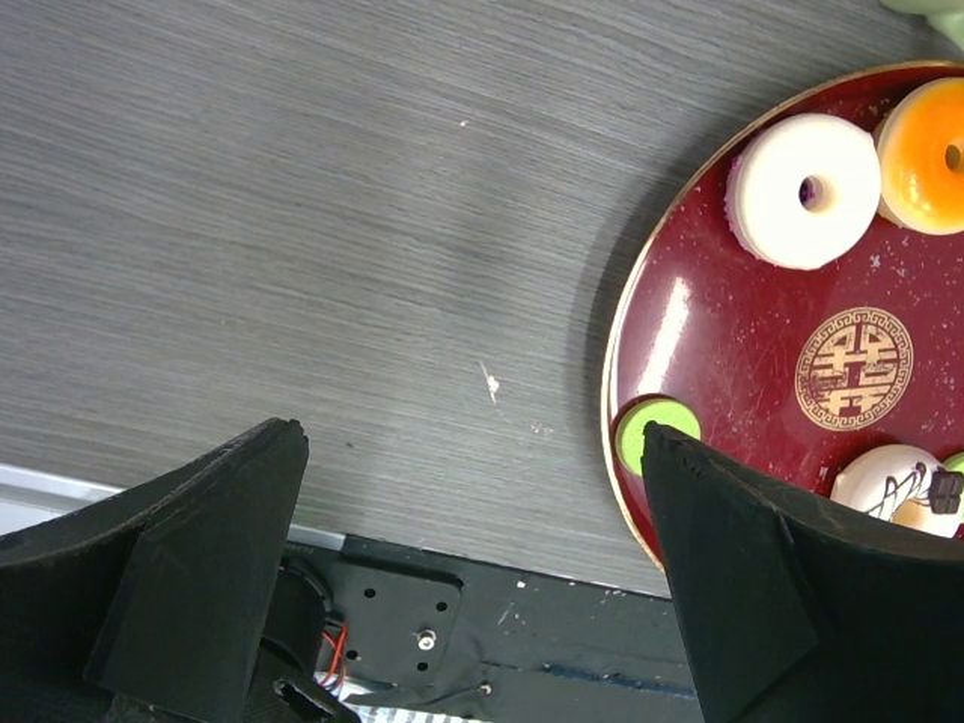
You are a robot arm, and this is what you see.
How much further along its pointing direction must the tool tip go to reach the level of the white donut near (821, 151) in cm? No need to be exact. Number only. 16
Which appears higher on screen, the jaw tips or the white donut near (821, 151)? the white donut near (821, 151)
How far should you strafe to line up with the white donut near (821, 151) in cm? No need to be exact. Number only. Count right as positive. 16
